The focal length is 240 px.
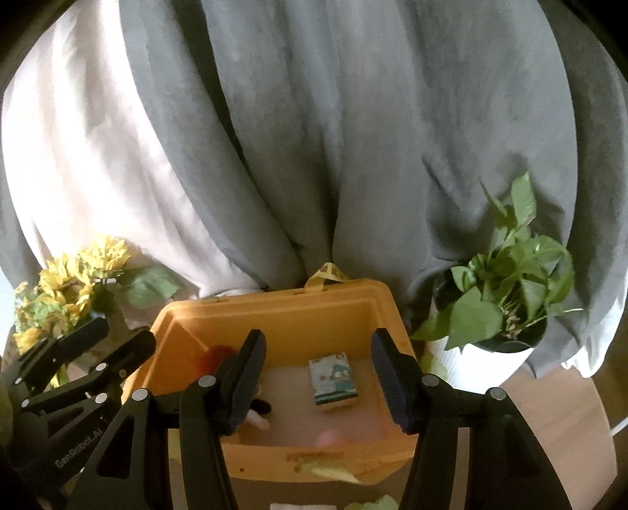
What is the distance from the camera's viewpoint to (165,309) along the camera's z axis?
27.7cm

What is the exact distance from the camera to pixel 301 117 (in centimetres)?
22.4

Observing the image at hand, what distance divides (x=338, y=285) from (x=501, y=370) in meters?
0.203

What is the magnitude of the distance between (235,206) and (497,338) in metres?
0.306

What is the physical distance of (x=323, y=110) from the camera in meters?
0.239

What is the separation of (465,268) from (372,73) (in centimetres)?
20.7

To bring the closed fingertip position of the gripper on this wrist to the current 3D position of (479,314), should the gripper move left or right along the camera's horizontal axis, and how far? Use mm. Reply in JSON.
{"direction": "right", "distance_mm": 116}

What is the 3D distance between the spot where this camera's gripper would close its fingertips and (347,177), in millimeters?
149

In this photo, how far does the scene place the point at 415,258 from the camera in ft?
0.944

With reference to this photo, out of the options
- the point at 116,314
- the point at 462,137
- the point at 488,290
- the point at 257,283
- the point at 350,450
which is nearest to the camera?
the point at 350,450

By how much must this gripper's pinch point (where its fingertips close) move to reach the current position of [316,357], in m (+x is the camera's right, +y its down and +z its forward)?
(-0.003, 0.087, 0.195)

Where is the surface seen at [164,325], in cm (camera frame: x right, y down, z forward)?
(-19.8, 7.2, 26.1)

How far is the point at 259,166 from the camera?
9.49 inches

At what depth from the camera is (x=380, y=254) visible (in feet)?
0.885

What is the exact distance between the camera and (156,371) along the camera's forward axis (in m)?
0.218

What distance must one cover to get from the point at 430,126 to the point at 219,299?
34.2 centimetres

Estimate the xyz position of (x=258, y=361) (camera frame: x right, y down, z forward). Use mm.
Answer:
(-27, 41, 101)

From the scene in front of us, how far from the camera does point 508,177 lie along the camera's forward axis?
0.182 meters

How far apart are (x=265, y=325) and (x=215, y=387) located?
22.0 centimetres

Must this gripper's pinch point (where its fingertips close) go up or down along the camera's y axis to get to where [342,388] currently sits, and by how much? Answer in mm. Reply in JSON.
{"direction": "down", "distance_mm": 109}

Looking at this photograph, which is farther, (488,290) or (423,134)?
(423,134)

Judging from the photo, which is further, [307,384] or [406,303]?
[406,303]

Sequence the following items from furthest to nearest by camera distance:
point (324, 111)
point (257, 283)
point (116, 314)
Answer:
point (257, 283) → point (116, 314) → point (324, 111)

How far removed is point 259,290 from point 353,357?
0.204 meters

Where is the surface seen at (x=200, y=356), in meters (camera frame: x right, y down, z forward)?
(-0.175, 0.129, 0.315)

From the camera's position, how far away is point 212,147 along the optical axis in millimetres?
207

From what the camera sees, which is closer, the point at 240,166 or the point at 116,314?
the point at 240,166
